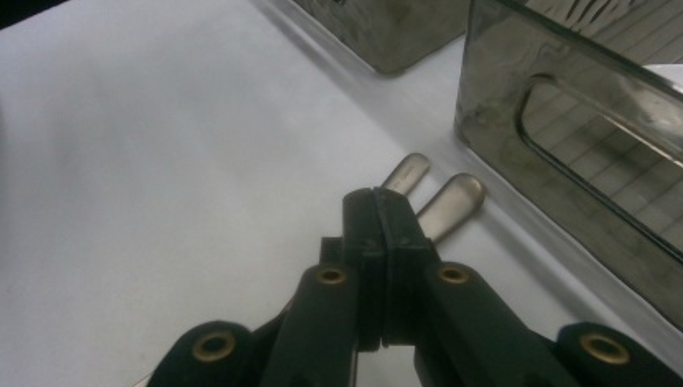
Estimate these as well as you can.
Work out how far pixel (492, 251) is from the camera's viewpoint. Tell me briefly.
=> Around 145 millimetres.
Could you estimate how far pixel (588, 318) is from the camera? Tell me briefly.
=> Around 128 millimetres.
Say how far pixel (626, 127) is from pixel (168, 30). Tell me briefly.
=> Approximately 286 millimetres.
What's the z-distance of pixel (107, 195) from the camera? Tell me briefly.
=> About 195 millimetres.
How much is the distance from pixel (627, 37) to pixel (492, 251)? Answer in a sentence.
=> It comes to 146 millimetres.
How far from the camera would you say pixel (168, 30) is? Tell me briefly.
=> Maybe 265 millimetres.
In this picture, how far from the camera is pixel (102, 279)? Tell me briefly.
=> Estimated at 168 millimetres.
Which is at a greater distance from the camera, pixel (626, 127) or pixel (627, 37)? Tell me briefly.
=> Pixel (627, 37), I'd say.
